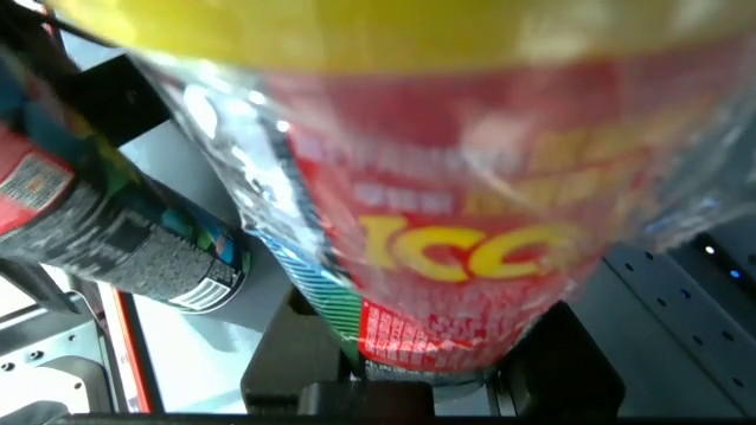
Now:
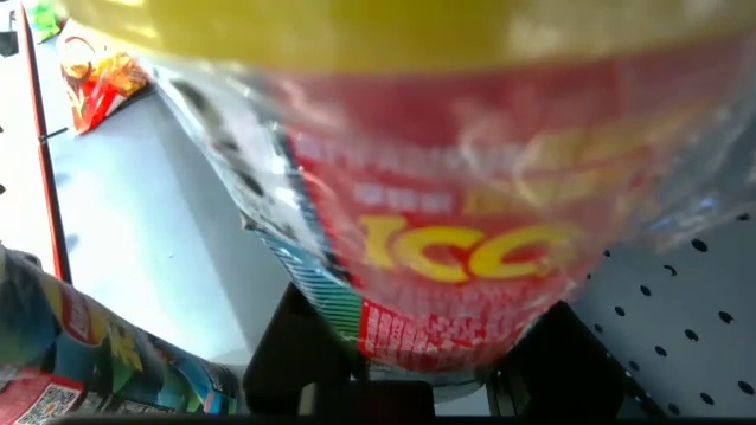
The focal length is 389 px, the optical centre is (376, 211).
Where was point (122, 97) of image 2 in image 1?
out of view
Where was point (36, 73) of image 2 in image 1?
out of view
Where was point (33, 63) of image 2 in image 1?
out of view
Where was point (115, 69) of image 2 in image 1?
out of view
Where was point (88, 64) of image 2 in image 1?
out of view
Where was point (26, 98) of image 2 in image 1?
out of view
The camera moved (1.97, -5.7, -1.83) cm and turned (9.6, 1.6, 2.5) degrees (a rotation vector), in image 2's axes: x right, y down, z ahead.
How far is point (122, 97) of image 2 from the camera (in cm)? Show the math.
Same point in image 1: out of view, so can't triangulate
Depth by eye ≈ 49.5 cm
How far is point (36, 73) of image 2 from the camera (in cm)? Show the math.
Same point in image 1: out of view, so can't triangulate
Depth by eye ≈ 55.4 cm
